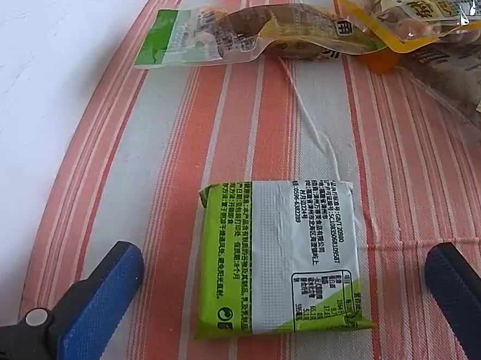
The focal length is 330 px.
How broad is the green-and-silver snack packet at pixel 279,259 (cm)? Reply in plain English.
Maybe 4.7 centimetres.
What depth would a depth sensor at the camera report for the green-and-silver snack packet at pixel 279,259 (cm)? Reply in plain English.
Somewhere near 9.4 centimetres.
